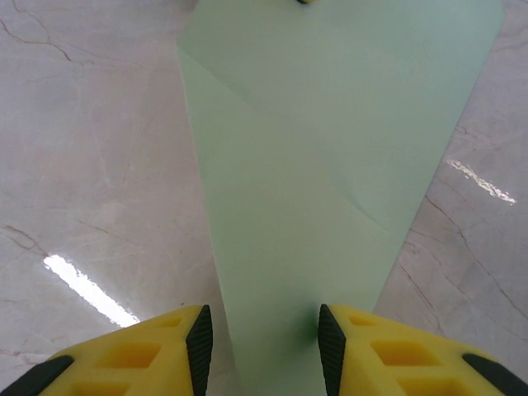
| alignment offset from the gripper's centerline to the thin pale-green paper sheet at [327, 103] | 2.3 cm to the right / 5.2 cm up |
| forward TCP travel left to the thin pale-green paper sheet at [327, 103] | 5.4 cm |
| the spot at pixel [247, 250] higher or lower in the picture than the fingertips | higher |
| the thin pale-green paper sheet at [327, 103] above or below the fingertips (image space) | above |
